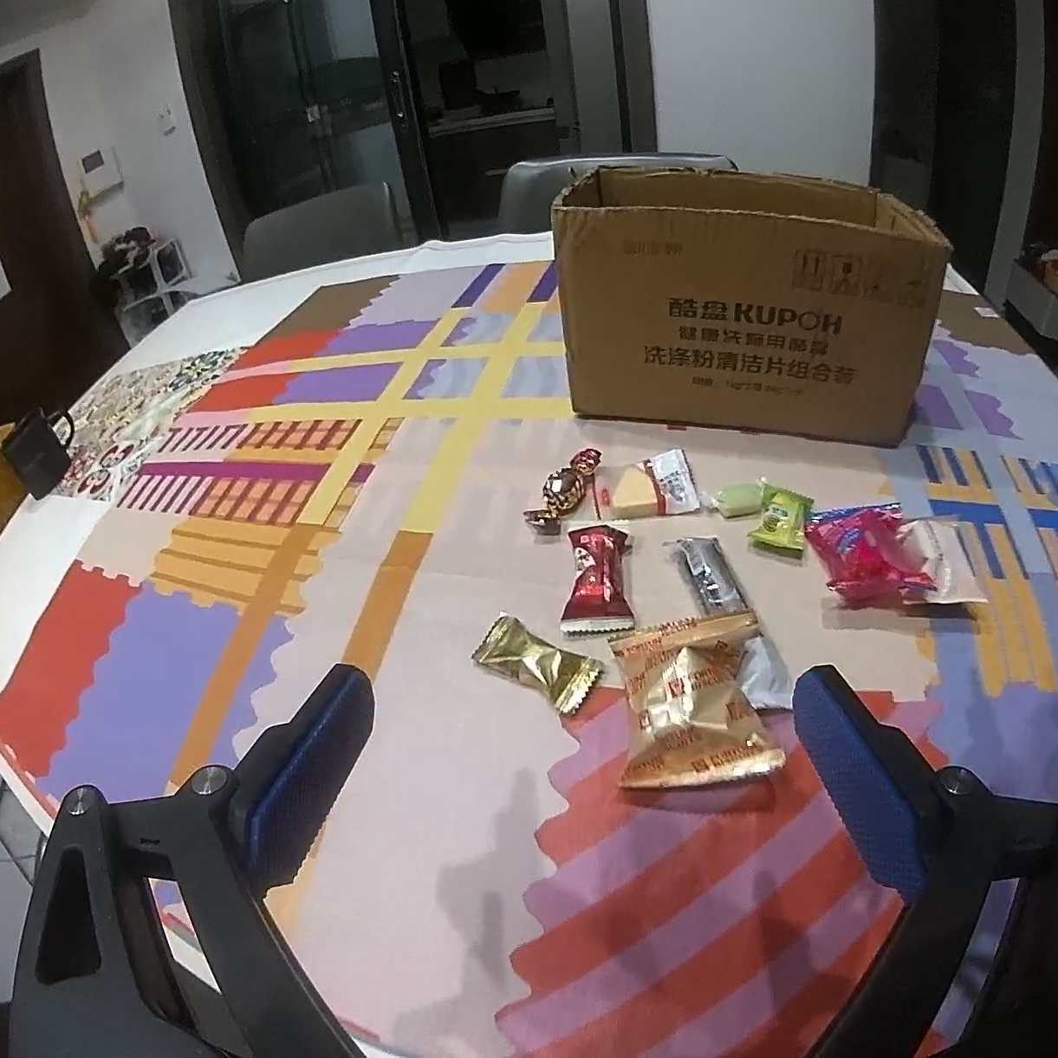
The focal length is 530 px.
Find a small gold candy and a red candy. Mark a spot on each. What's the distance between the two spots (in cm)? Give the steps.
Small gold candy: at (534, 660), depth ≈ 23.7 cm
Red candy: at (599, 578), depth ≈ 25.4 cm
Gap in the image plane ≈ 4.7 cm
Depth gap = 25.4 - 23.7 = 1.7 cm
Total distance = √(gap in the image plane² + depth gap²) = √(4.7² + 1.7²) = 5.0 cm
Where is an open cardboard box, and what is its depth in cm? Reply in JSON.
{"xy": [750, 314], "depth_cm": 27.9}
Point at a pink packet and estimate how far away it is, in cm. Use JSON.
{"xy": [872, 556], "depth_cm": 22.8}
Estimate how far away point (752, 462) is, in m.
0.33
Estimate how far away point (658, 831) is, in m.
0.19
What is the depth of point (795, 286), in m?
0.26
